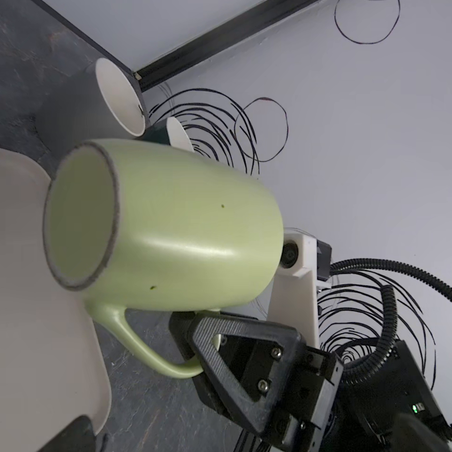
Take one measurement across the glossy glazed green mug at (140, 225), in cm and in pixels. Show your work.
Real span ≈ 10.4 cm
Opposite edges: (60, 164), (243, 303)
Apparent span = sqrt((243 - 60)^2 + (303 - 164)^2) = 230 px
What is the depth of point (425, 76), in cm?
59.5
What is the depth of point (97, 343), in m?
0.341
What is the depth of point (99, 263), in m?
0.117
